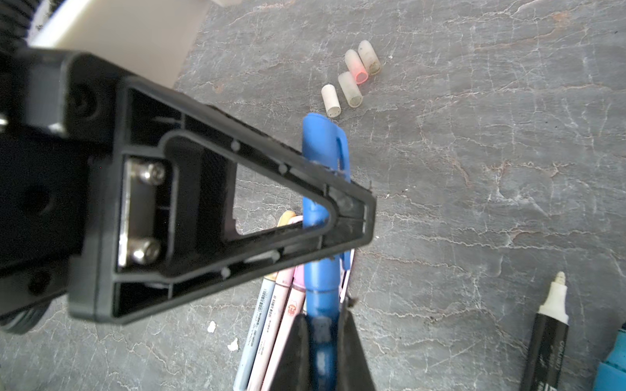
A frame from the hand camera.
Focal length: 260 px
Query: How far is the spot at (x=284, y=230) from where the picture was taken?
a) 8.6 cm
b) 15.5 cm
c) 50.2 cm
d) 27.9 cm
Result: a
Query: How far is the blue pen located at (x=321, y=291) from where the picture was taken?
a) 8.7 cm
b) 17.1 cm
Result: a
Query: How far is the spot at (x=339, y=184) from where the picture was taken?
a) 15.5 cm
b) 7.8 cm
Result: b
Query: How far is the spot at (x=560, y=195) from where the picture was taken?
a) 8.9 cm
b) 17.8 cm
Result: b
